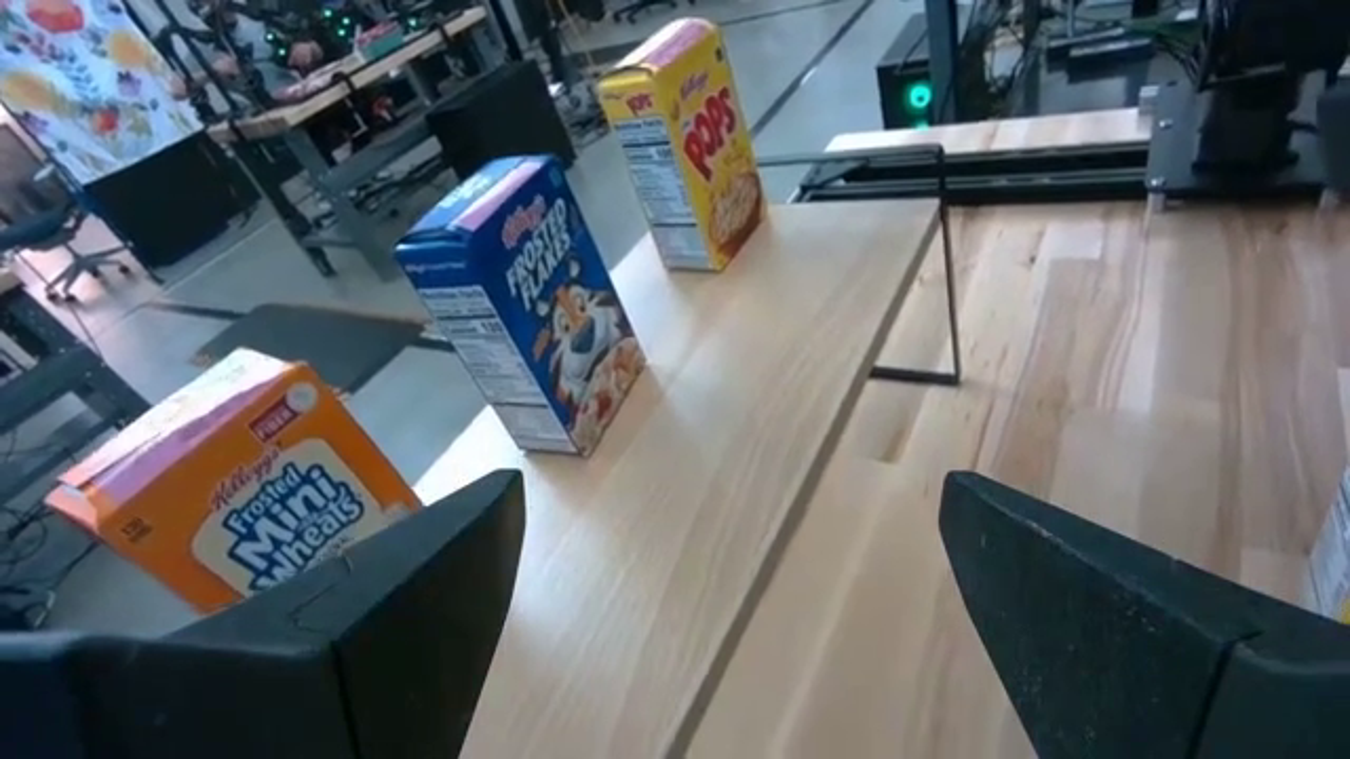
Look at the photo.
[request] With 12 o'clock as straight ahead, which is closer to the direction of the orange box seen at [245, 481] for a viewer in front of the camera looking back at it: 3 o'clock or 9 o'clock?
[reply] 3 o'clock.
[request] Would turning the camera left swing it toward or away from the orange box seen at [245, 481]?
[reply] Toward.
